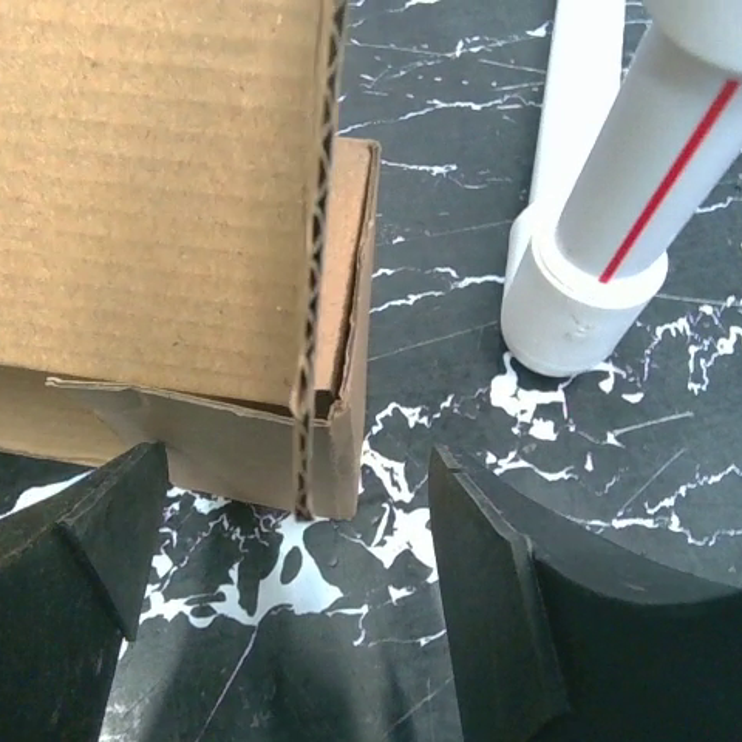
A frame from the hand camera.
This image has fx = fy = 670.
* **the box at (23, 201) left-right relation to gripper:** left
